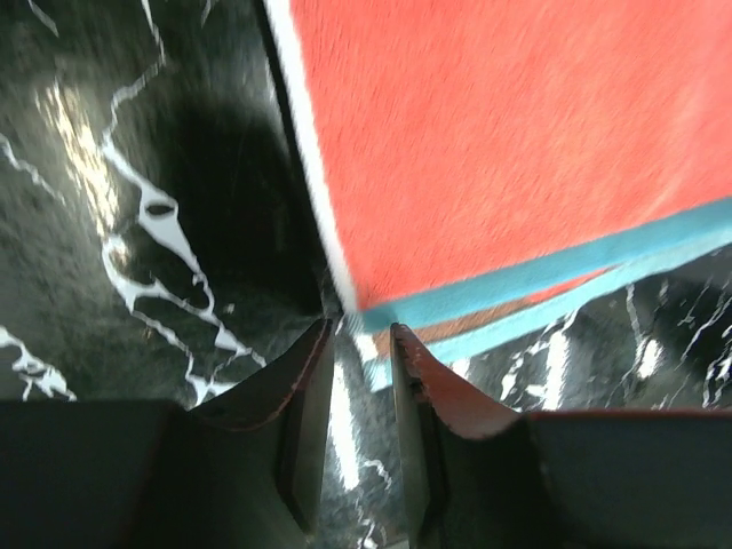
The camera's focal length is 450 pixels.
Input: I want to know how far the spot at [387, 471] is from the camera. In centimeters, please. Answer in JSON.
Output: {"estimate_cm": 20.7}
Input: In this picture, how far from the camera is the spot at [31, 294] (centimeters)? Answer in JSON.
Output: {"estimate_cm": 12.1}
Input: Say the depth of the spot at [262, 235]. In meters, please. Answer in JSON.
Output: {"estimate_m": 0.136}
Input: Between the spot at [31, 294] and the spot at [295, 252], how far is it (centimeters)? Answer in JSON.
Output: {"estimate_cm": 7.3}
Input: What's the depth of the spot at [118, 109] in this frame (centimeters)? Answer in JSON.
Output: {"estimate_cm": 10.9}
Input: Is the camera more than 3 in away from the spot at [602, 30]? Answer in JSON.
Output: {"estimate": true}
